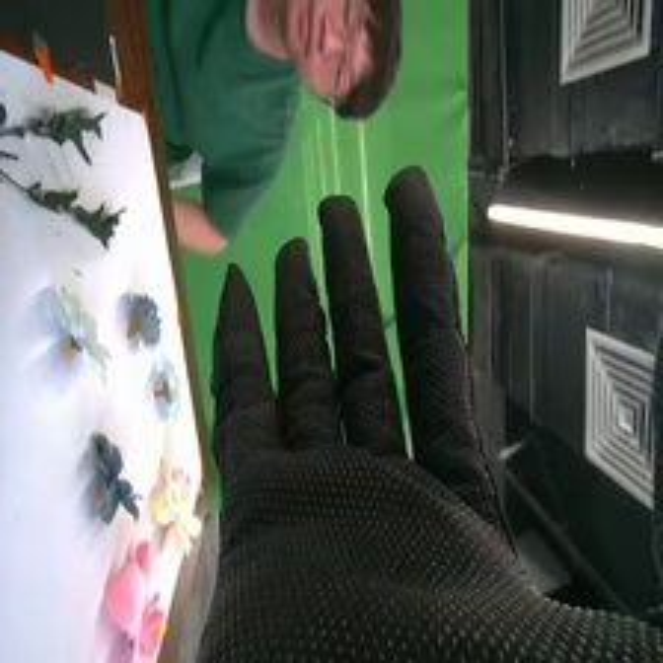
Find the depth of the surface at [258, 102].
a. 1035 millimeters
b. 694 millimeters
Answer: b
Work out how far the surface at [507, 309] is from the camera's viewpoint.
a. 4578 millimeters
b. 1636 millimeters
c. 2305 millimeters
d. 3248 millimeters
Answer: c
Give me the depth of the surface at [620, 63].
a. 5950 millimeters
b. 1519 millimeters
c. 11776 millimeters
d. 3007 millimeters
Answer: b
